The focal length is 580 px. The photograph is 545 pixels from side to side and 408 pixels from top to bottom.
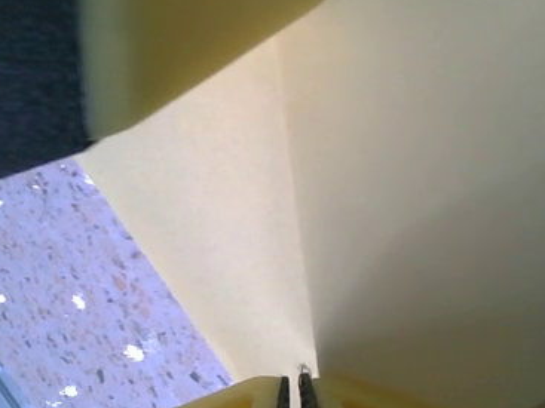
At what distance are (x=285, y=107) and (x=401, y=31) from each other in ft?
0.078

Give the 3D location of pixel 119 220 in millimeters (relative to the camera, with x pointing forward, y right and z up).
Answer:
(136, -35, -4)

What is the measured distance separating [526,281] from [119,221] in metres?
0.093

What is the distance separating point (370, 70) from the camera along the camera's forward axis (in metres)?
0.079

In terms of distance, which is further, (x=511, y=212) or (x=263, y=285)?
(x=263, y=285)

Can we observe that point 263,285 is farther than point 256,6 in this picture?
Yes

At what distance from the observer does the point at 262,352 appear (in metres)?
0.115

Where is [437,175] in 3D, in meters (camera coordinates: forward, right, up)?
(0.077, 0.022, 0.004)

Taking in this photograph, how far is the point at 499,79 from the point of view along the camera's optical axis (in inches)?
2.65

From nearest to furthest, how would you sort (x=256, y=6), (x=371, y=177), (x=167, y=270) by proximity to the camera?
(x=256, y=6) → (x=371, y=177) → (x=167, y=270)

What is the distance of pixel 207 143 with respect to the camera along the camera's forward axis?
0.349ft

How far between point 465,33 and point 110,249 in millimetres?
102

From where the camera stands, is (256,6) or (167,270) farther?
(167,270)

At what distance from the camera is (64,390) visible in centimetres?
19.4

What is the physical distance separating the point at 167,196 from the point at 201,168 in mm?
14

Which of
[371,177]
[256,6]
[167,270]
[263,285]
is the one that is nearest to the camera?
[256,6]

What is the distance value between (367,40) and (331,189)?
0.023 metres

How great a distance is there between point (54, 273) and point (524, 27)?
0.479 feet

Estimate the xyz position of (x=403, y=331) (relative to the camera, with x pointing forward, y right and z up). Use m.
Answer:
(0.089, 0.020, -0.020)

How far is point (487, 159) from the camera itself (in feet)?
0.234

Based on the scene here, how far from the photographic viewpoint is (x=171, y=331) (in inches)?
5.34

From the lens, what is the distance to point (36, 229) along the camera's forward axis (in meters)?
0.170

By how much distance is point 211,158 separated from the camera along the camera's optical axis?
0.350 feet
